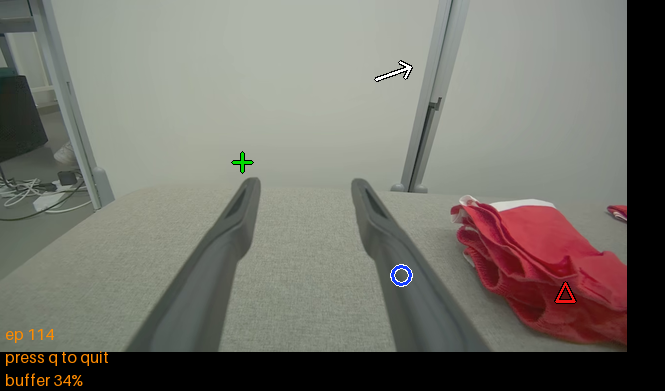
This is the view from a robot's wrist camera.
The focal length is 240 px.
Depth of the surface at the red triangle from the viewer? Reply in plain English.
The depth at the surface at the red triangle is 17.9 centimetres.

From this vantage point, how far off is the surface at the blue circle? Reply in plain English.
The surface at the blue circle is at a depth of 6.3 centimetres.

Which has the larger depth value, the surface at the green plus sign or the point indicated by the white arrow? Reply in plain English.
Of the pair the surface at the green plus sign and the point indicated by the white arrow, the one farther out is the surface at the green plus sign.

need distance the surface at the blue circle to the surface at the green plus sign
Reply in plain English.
Between the surface at the blue circle and the surface at the green plus sign, the distance is 72.6 centimetres.

